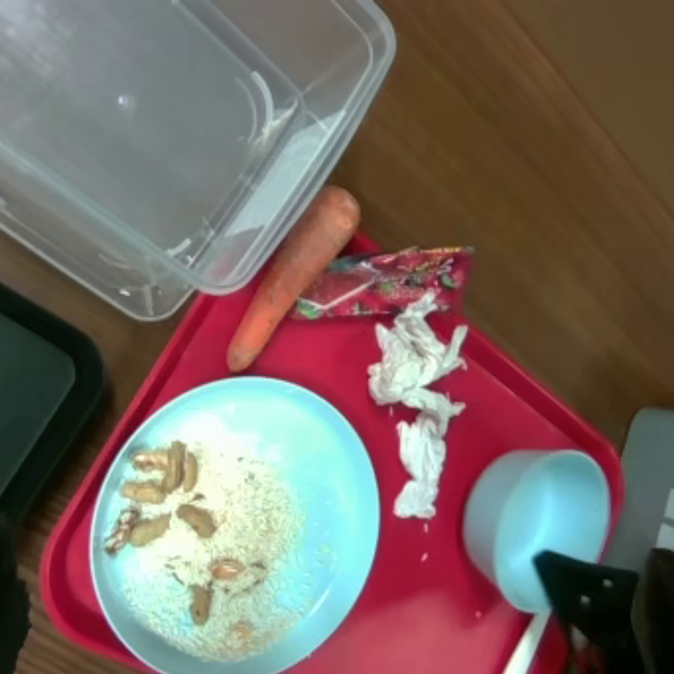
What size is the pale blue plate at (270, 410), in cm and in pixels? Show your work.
Physical size: about 18.2 cm
Edge pixels: (125, 641), (345, 420)
Apparent size = sqrt((345 - 125)^2 + (641 - 420)^2) = 312 px
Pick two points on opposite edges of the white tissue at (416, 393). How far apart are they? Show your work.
Physical size: about 15.3 cm
Edge pixels: (413, 515), (419, 300)
Apparent size = sqrt((419 - 413)^2 + (515 - 300)^2) = 215 px
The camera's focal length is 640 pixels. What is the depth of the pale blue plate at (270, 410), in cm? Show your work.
Depth = focal length * physical size / apparent size = 640 * 18.2 / 312 = 37.3 cm
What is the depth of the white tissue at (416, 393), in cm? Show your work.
Depth = focal length * physical size / apparent size = 640 * 15.3 / 215 = 45.5 cm
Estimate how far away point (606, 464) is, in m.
0.556
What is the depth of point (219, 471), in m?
0.390
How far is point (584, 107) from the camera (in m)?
0.568
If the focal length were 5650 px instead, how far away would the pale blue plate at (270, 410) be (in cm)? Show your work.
Depth = focal length * physical size / apparent size = 5650 * 18.2 / 312 = 329.6 cm
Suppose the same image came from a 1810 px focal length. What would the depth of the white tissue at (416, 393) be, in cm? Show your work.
Depth = focal length * physical size / apparent size = 1810 * 15.3 / 215 = 128.8 cm
